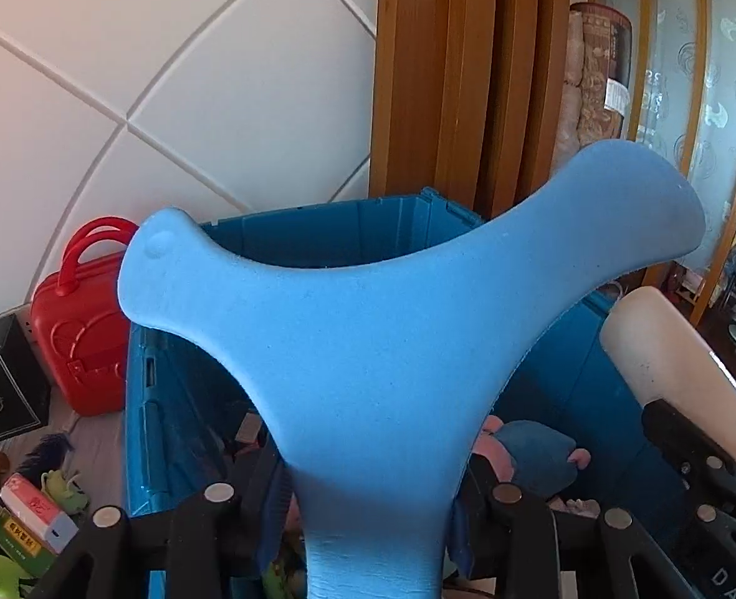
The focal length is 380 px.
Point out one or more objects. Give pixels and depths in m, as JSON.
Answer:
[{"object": "blue three-armed foam boomerang", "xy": [379, 338], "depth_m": 0.087}, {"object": "red toy case", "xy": [80, 338], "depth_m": 0.413}, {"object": "blue plastic bin", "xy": [155, 400], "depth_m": 0.197}]

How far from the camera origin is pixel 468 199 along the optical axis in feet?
2.390

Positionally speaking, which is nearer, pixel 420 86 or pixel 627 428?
pixel 627 428

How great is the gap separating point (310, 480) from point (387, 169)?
619 mm

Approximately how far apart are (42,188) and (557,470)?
2.535ft

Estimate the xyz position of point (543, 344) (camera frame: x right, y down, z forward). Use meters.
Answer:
(0.196, 0.048, 0.393)

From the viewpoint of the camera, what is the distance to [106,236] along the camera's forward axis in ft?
1.403

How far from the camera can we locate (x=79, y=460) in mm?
413

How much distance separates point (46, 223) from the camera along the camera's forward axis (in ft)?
1.445

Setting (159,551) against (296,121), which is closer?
(159,551)

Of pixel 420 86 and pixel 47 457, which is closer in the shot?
pixel 47 457

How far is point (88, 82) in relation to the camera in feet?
1.261

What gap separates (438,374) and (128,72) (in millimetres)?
614

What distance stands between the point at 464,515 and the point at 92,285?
525mm

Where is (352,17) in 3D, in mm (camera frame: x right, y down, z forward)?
(-24, -509, 554)

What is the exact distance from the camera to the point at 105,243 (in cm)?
48.1

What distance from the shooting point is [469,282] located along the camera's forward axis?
0.281 feet

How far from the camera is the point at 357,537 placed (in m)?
0.079
